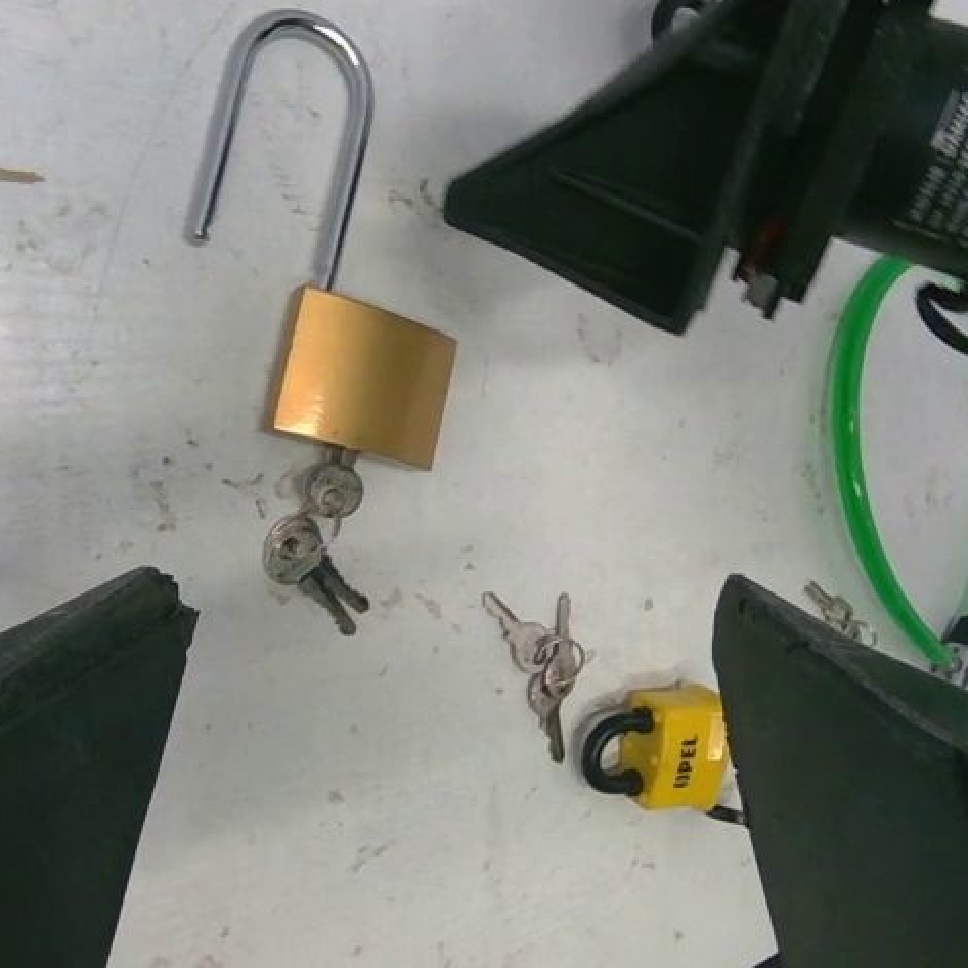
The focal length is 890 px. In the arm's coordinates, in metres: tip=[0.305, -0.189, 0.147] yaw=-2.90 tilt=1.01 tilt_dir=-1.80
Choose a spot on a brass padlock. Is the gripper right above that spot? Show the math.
Brass padlock: at (365, 383)
Where the gripper would land: (187, 530)
Error right in the image: about 0.050 m
Error up in the image: about 0.044 m
Image right, in the arm's axes = (cos(yaw), sin(yaw)) = (cos(-2.90), sin(-2.90)) = (-0.971, -0.239)
Image up, in the arm's axes = (-sin(yaw), cos(yaw)) = (0.239, -0.971)
Move = error right * image right + error up * image up = 0.050 * (-0.971, -0.239) + 0.044 * (0.239, -0.971) = (-0.038, -0.055) m
Target = tip + move = (0.305, -0.189) + (-0.038, -0.055) = (0.267, -0.244) m
Distance to move = sqrt((-0.038)^2 + (-0.055)^2) = 0.067 m
Lined up (within 0.02 m)? 0.067 >= 0.02, so no
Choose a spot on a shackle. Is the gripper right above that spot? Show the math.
Shackle: at (322, 37)
Where the gripper would land: (187, 530)
Error right in the image: about 0.041 m
Error up in the image: about 0.153 m
Image right, in the arm's axes = (cos(yaw), sin(yaw)) = (cos(-2.90), sin(-2.90)) = (-0.971, -0.239)
Image up, in the arm's axes = (-sin(yaw), cos(yaw)) = (0.239, -0.971)
Move = error right * image right + error up * image up = 0.041 * (-0.971, -0.239) + 0.153 * (0.239, -0.971) = (-0.003, -0.158) m
Target = tip + move = (0.305, -0.189) + (-0.003, -0.158) = (0.302, -0.347) m
Distance to move = sqrt((-0.003)^2 + (-0.158)^2) = 0.158 m
Lined up (within 0.02 m)? 0.158 >= 0.02, so no
